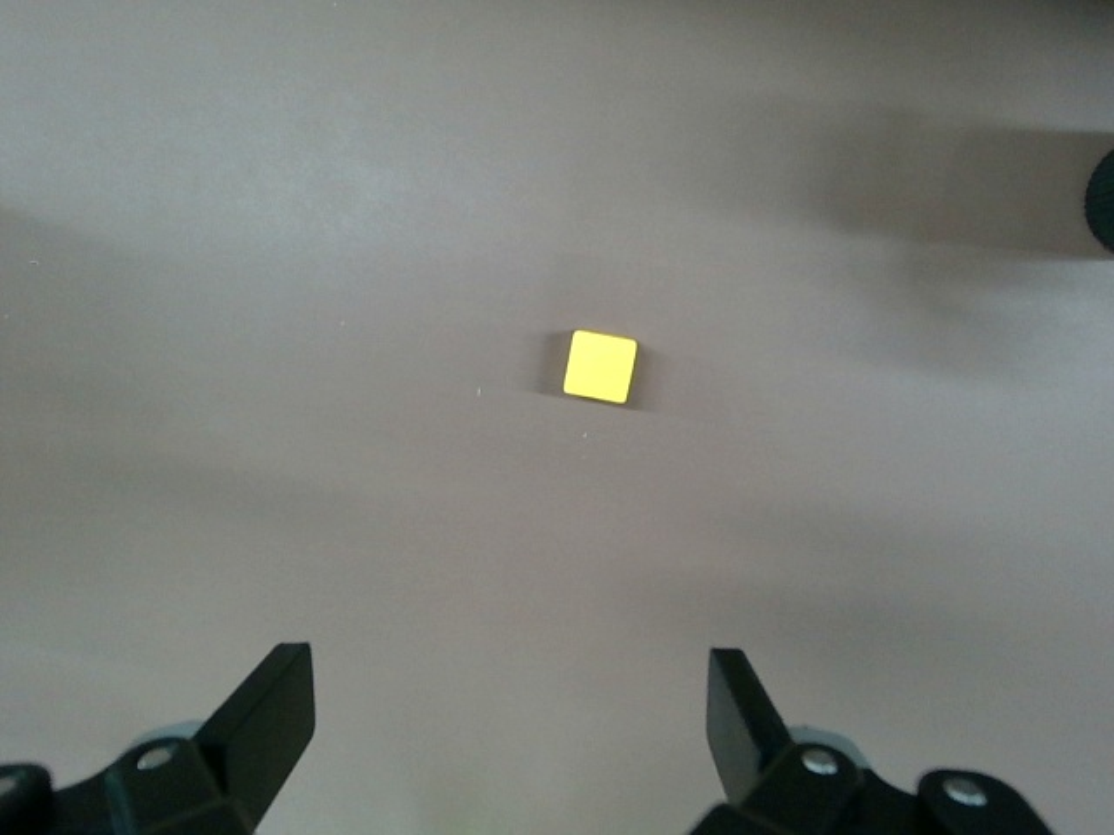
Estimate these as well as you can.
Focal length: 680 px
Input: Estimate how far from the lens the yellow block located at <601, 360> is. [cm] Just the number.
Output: 52.1
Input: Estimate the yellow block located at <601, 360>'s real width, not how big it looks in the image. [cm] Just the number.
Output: 5.0
